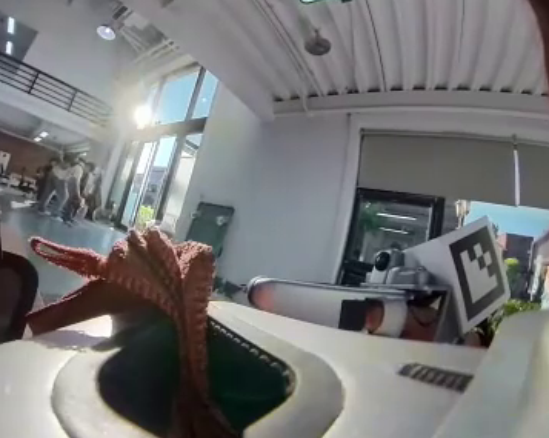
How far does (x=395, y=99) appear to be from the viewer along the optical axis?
101.01 inches

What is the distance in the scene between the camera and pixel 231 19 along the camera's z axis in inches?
68.11

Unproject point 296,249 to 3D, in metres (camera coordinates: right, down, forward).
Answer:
(0.256, 0.361, 2.873)

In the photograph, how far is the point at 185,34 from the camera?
168.9 centimetres

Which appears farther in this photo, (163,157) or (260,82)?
(163,157)

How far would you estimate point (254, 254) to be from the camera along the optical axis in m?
3.038

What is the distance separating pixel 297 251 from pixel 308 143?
4.508 ft

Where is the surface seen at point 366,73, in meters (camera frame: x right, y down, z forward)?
(1.104, -1.525, 2.369)

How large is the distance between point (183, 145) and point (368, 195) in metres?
3.680

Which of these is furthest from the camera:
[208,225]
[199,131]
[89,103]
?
[89,103]

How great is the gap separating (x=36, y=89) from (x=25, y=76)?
584mm

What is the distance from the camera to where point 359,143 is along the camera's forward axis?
9.331 feet

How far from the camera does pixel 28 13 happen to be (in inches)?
95.97

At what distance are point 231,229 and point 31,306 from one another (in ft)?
9.525

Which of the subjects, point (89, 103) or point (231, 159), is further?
point (89, 103)

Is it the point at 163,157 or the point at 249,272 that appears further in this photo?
the point at 163,157

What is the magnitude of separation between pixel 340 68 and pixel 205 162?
8.005 ft

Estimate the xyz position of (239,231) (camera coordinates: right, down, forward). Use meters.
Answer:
(-0.470, 0.172, 3.194)

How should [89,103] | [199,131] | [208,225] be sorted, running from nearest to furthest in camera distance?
[208,225] < [199,131] < [89,103]

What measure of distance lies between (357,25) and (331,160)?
1.516 m

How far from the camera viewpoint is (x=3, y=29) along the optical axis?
216.1cm

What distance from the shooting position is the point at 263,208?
3.133m

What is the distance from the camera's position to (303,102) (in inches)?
115.53
